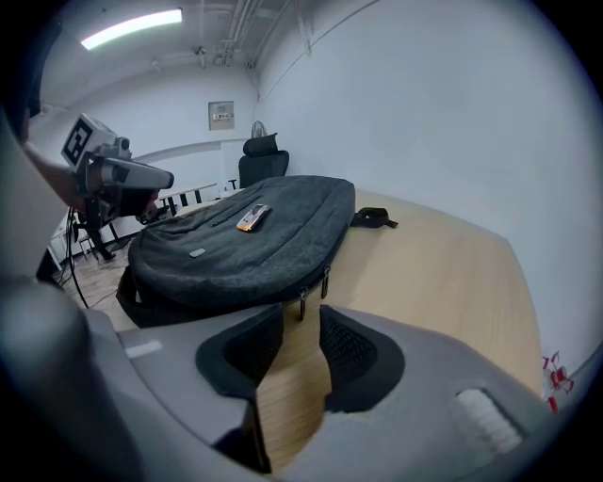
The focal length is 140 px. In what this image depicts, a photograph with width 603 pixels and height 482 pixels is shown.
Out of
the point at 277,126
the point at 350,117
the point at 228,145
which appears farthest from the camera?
the point at 228,145

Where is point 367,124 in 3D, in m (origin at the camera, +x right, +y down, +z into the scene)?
(0.377, -0.649, 0.658)

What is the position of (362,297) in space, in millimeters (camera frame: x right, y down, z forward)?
(68, 70, 150)

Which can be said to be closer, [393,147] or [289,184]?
[289,184]

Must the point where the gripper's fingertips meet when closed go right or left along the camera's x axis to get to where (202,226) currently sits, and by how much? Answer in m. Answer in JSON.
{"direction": "left", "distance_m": 0.203}

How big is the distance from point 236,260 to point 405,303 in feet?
0.660

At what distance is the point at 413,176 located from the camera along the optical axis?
0.556 metres

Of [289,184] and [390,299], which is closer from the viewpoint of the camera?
[390,299]

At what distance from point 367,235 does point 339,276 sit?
5.60 inches

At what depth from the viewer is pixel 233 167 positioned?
2296 millimetres

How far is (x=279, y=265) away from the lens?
0.139 m

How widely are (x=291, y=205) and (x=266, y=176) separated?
0.874 metres

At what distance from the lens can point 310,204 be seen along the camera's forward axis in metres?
0.274

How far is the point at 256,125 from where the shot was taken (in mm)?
1240

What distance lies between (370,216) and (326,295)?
0.862 feet

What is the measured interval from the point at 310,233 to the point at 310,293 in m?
0.079

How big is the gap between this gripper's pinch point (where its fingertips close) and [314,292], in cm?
5.8

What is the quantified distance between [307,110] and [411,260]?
1441mm

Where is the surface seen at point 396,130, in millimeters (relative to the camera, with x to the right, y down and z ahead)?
(469, -535, 540)

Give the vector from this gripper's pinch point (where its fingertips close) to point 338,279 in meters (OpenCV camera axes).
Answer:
(0.054, 0.003, 0.074)

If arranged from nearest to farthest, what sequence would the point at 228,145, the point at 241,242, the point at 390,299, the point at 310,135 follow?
the point at 390,299, the point at 241,242, the point at 310,135, the point at 228,145

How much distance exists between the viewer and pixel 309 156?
4.001 feet

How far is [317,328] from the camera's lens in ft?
0.395

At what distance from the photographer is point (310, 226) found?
21.7cm

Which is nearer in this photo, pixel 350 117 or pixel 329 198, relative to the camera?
pixel 329 198

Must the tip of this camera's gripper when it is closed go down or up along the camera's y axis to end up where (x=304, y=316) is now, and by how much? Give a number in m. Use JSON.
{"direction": "down", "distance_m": 0.028}

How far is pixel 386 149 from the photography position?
0.623 m
